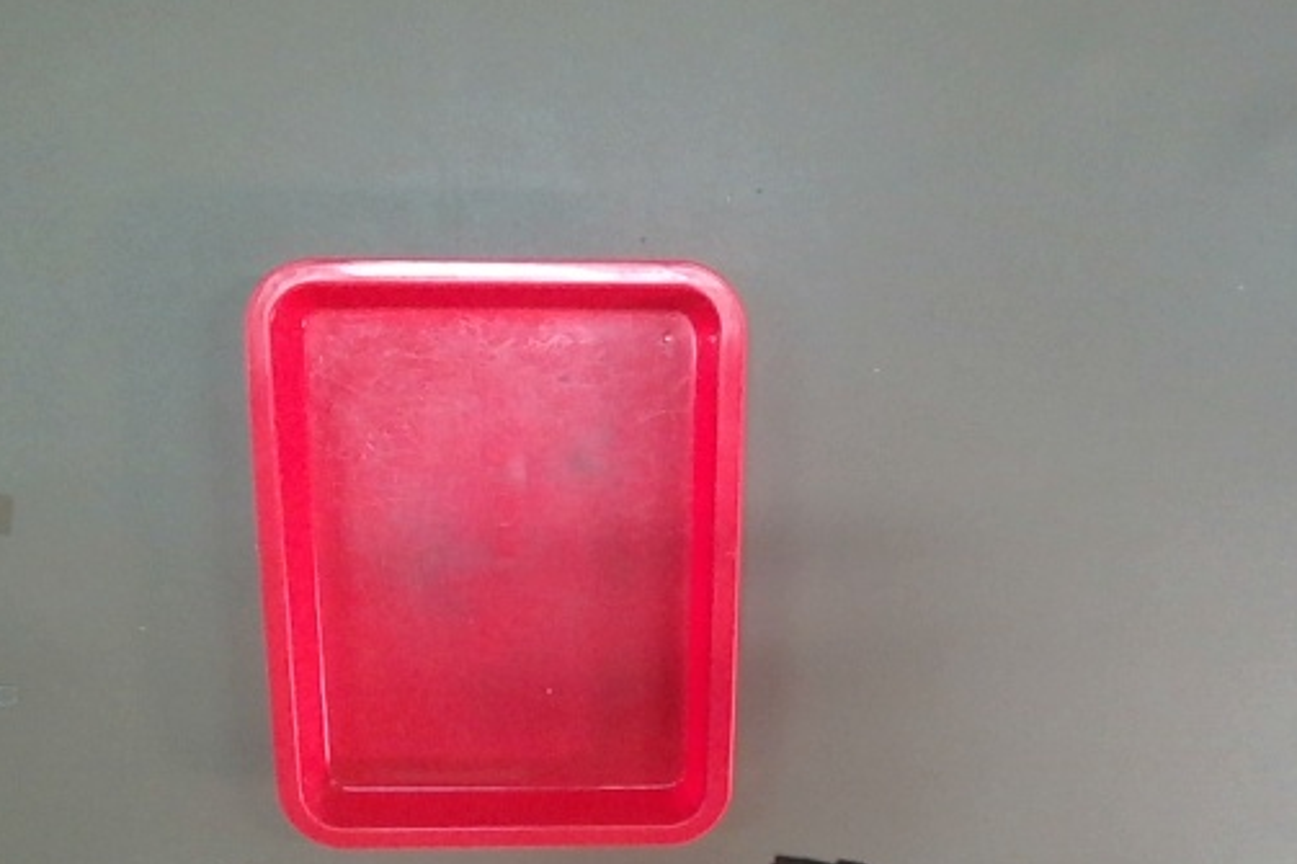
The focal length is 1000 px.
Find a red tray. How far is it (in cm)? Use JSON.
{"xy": [496, 447], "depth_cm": 56.7}
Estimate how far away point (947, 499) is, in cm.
58.1
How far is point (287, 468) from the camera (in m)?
0.55
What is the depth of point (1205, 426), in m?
0.58
